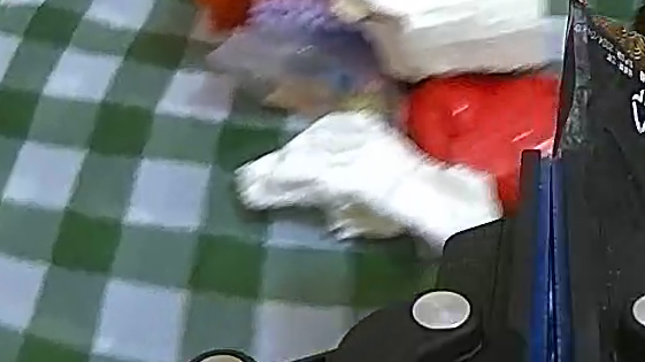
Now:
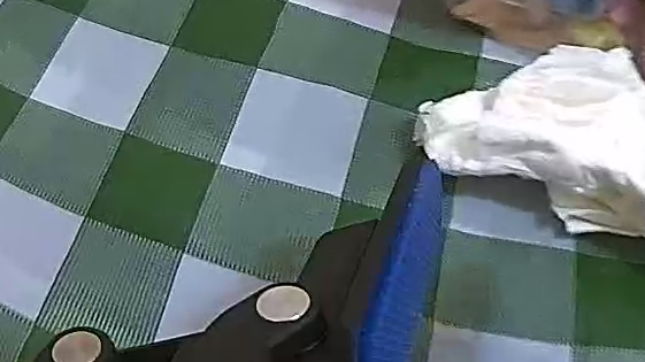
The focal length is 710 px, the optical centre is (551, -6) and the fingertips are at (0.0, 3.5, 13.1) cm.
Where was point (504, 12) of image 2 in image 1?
[299, 94]
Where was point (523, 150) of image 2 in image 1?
[301, 186]
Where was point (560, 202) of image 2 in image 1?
[330, 219]
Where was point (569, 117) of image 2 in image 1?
[336, 161]
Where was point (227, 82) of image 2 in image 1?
[124, 170]
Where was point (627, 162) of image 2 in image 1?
[374, 187]
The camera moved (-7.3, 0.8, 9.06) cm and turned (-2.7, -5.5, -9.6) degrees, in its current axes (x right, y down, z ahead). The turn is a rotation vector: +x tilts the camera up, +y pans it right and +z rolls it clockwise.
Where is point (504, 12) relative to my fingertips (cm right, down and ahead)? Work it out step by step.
In image 1: (299, 94)
Lens distortion: too large to triangulate
Depth ≈ 21.9 cm
Right of the camera = (x − centre x) × depth / focal length = (504 − 551) × 21.9 / 710 = -1.4 cm
Down from the camera = (y − centre y) × depth / focal length = (12 − (-6)) × 21.9 / 710 = 0.6 cm
Offset = (right, down, depth) − fingertips = (-1.4, 0.6, 21.9) − (0.0, 3.5, 13.1) = (-1.4, -2.9, 8.8) cm
Between the fingers? no
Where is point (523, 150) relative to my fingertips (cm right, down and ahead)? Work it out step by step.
In image 1: (301, 186)
Lens distortion: too large to triangulate
Depth ≈ 17.5 cm
Right of the camera = (x − centre x) × depth / focal length = (523 − 551) × 17.5 / 710 = -0.7 cm
Down from the camera = (y − centre y) × depth / focal length = (150 − (-6)) × 17.5 / 710 = 3.8 cm
Offset = (right, down, depth) − fingertips = (-0.7, 3.8, 17.5) − (0.0, 3.5, 13.1) = (-0.7, 0.3, 4.4) cm
Between the fingers? no
